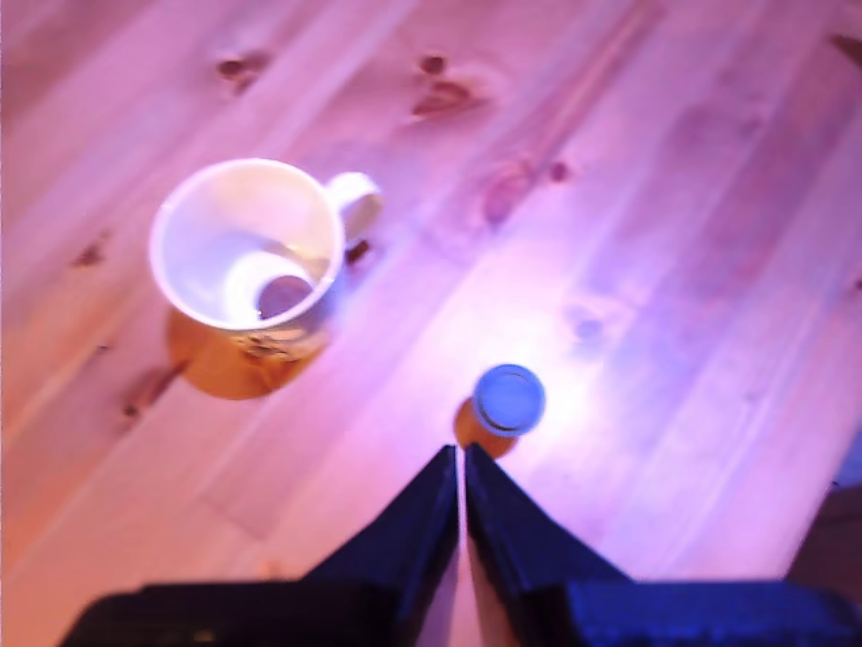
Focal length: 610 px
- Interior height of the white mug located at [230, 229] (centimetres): 7.4 centimeters
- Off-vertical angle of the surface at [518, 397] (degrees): 89 deg
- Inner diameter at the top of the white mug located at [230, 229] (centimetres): 7.7 centimeters
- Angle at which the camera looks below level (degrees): 73 deg
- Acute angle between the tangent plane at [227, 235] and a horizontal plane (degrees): 85 deg
